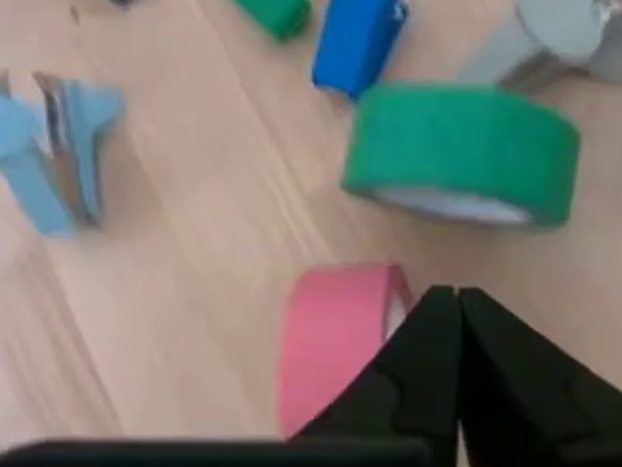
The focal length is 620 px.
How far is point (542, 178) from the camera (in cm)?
14.5
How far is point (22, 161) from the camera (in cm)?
19.5
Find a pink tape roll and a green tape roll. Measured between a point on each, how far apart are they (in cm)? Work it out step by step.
Pink tape roll: at (339, 349), depth ~ 14.0 cm
Green tape roll: at (464, 152), depth ~ 14.2 cm
Difference in the image plane ~ 5.3 cm
Depth difference = 14.2 - 14.0 = 0.2 cm
Straight-line distance = sqrt(difference in the image plane**2 + depth difference**2) = sqrt(5.3**2 + 0.2**2) = 5.3 cm
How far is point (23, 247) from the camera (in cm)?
22.8
